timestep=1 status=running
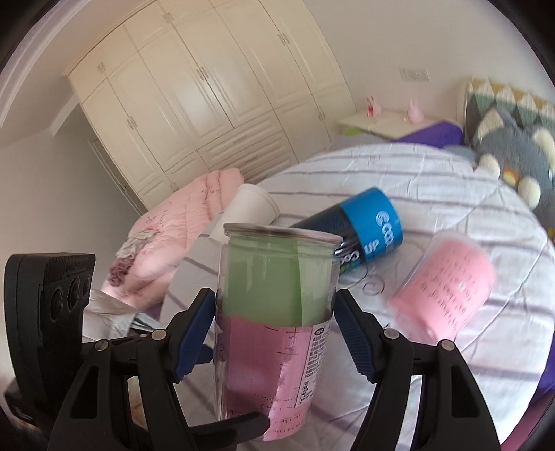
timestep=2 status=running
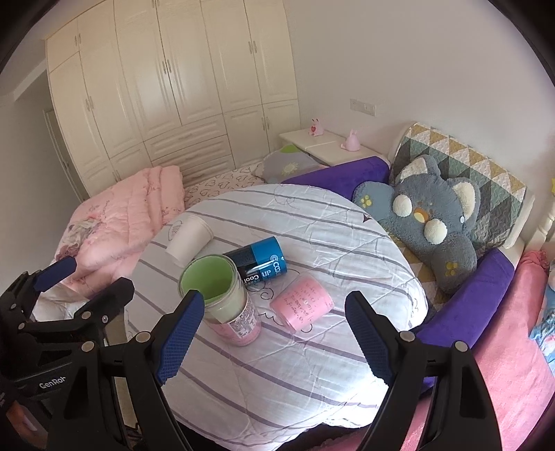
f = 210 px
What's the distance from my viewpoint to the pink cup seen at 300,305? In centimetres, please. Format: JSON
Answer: {"value_cm": 26.2}
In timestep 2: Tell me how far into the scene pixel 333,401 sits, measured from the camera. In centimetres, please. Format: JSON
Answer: {"value_cm": 20.6}
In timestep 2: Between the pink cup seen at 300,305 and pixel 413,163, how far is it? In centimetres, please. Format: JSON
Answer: {"value_cm": 83.7}
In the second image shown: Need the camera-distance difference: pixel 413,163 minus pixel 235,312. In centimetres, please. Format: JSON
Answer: {"value_cm": 51.4}
